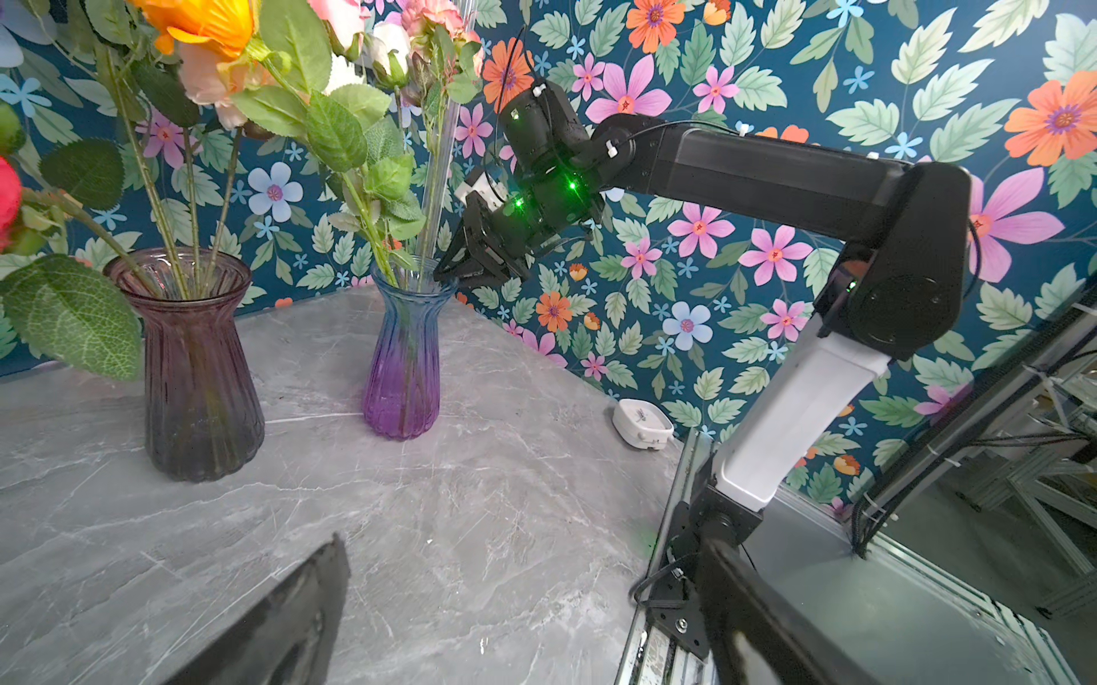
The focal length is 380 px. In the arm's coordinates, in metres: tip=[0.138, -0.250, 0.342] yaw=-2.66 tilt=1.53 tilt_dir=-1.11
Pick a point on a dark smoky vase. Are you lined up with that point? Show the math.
Dark smoky vase: at (196, 392)
Spot straight below the gripper: below the image
Error right in the image ≈ -0.270 m
Error up in the image ≈ 0.245 m
Image right, in the arm's axes = (cos(yaw), sin(yaw)) = (cos(-2.66), sin(-2.66)) = (-0.886, -0.463)
Image up, in the arm's axes = (-sin(yaw), cos(yaw)) = (0.463, -0.886)
Move = error right × image right + error up × image up = -0.270 × (-0.886, -0.463) + 0.245 × (0.463, -0.886) = (0.353, -0.092) m
Goal = tip + move = (0.138, -0.250) + (0.353, -0.092) = (0.491, -0.342) m
Distance to move = √(0.353² + (-0.092)²) = 0.365 m
Lined up (within 0.02 m)? 0.365 ≥ 0.02, so no
